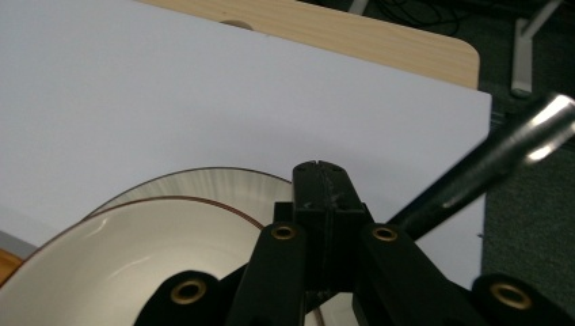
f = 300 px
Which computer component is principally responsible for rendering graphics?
The graphics processing unit (GPU)
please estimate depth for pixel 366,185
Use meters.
0.200m
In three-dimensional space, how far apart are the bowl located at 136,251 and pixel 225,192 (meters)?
0.058m
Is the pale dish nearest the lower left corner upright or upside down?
It is upright.
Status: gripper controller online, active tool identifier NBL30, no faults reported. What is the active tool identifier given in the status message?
The active tool identifier is NBL30.
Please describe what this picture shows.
A black robotic gripper is positioned over a pale bowl with a brown rim, which rests above a similarly rimmed dish on a white surface, while a dark, shiny handle-like object extends to the right.
